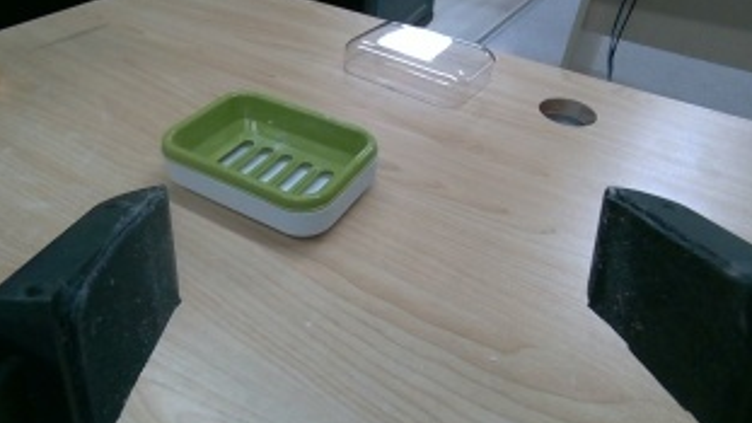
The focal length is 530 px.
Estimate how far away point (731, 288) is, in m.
0.070
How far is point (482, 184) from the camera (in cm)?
37.8
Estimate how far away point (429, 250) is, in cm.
32.6
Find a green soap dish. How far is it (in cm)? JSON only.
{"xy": [259, 155], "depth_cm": 38.3}
